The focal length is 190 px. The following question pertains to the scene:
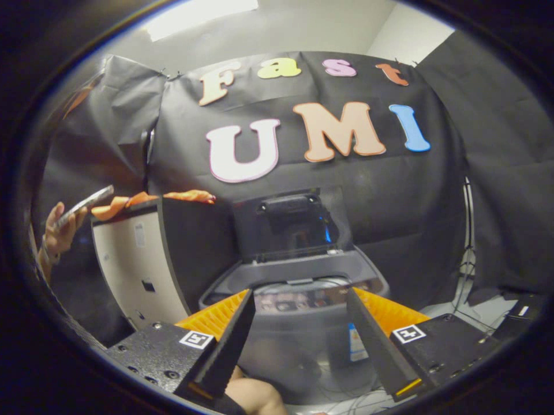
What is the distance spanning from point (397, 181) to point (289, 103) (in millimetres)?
604

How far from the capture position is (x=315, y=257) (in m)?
0.56

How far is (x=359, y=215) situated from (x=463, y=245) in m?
0.69

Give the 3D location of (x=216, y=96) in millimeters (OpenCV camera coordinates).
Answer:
(-337, -660, 788)

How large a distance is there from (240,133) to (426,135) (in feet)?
2.88

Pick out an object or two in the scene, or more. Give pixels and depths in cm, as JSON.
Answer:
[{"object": "washing machine", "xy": [298, 323], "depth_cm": 24.1}]

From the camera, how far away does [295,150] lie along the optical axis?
69.2 centimetres

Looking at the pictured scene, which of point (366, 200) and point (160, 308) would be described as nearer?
point (160, 308)

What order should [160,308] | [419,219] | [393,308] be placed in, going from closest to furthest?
[393,308], [160,308], [419,219]

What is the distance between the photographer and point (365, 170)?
658mm

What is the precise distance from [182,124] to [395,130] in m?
1.00

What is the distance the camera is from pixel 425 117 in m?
0.65

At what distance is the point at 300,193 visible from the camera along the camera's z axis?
66.2cm

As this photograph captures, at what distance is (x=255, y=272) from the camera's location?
534mm

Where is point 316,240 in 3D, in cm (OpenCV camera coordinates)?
(13.6, 13.0, 63.7)

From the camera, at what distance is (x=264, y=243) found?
2.117 ft

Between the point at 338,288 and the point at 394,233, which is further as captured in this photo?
the point at 394,233

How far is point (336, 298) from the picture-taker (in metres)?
0.27
